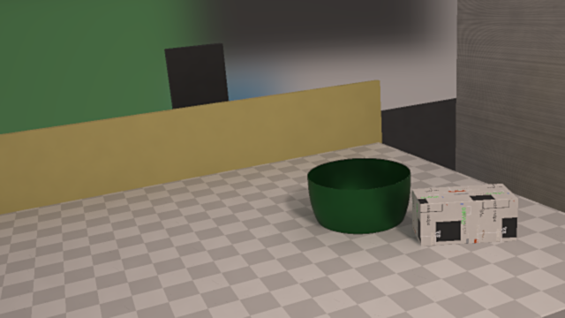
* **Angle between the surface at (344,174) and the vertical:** 4°
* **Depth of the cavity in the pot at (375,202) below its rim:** 93 millimeters
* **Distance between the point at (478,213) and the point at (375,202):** 186 millimeters
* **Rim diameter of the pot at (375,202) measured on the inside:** 212 millimeters
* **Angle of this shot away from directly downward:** 74°
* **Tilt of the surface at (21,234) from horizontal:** 0°
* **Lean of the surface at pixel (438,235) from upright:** 0°
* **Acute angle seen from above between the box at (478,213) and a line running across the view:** 2°
